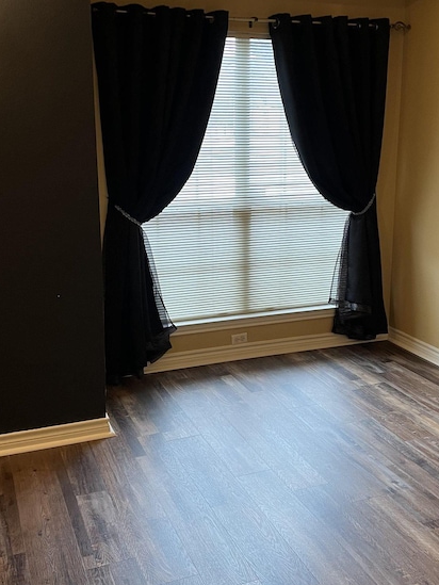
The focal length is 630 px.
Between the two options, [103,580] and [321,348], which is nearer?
[103,580]

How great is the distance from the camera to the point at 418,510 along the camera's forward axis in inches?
98.3

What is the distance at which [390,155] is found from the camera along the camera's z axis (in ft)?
13.9

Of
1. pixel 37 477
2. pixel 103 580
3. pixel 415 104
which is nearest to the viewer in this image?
pixel 103 580

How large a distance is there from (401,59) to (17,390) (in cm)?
316

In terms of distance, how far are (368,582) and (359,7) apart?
11.0 feet

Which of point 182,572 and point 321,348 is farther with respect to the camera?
point 321,348

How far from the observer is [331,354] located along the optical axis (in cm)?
426

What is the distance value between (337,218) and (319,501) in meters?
2.18

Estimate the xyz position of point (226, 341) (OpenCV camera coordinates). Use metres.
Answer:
(0.05, 0.32, 4.15)

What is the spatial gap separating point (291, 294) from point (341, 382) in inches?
29.2

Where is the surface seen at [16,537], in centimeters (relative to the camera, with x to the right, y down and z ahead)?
(-74, 90, 240)

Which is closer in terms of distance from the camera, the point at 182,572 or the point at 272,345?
the point at 182,572

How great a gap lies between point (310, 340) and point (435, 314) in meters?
0.85

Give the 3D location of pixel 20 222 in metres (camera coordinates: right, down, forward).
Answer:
(-0.89, -0.32, 2.83)

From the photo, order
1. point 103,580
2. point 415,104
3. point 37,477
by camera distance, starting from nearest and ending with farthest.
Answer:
point 103,580 < point 37,477 < point 415,104

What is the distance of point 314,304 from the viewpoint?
4.34 metres

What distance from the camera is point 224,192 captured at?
3.93 metres

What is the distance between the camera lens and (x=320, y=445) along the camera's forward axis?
9.93ft

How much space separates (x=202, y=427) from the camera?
324 cm

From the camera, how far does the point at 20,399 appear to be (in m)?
2.99

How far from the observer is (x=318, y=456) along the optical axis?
2.93m

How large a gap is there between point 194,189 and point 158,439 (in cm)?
154
